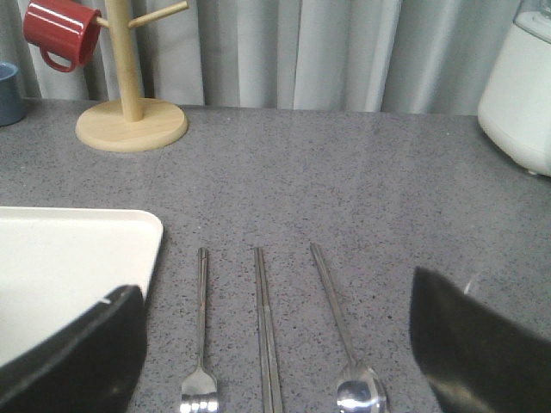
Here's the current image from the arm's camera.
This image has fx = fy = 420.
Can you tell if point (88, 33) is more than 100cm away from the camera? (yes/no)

no

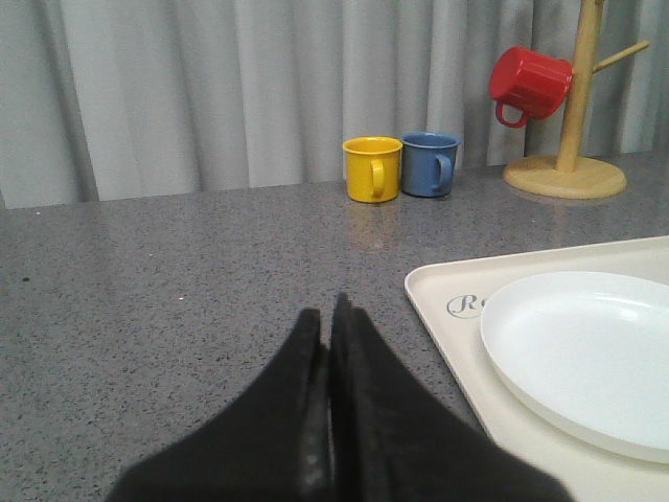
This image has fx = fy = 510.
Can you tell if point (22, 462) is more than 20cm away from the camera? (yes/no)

yes

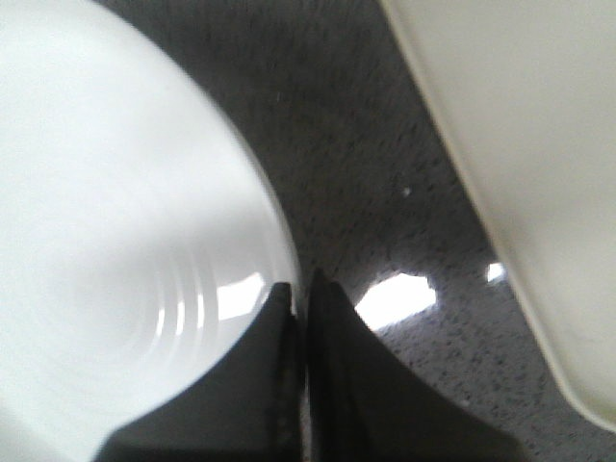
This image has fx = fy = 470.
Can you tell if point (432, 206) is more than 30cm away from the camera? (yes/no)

no

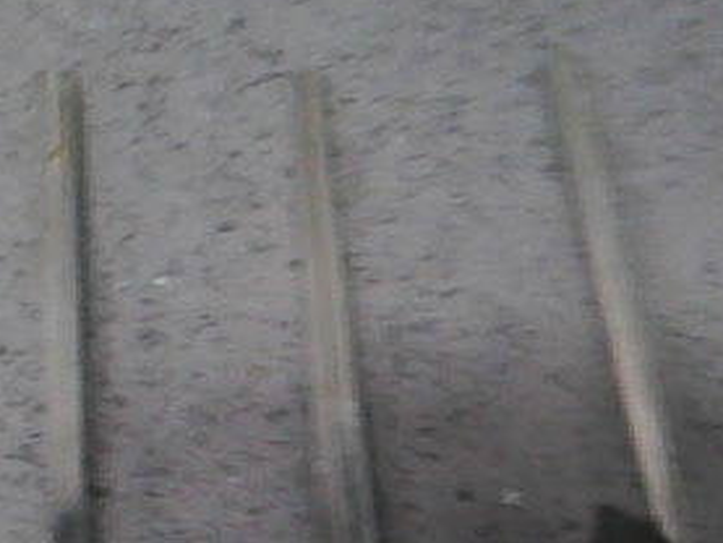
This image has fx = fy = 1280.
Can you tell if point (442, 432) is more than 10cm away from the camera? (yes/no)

yes

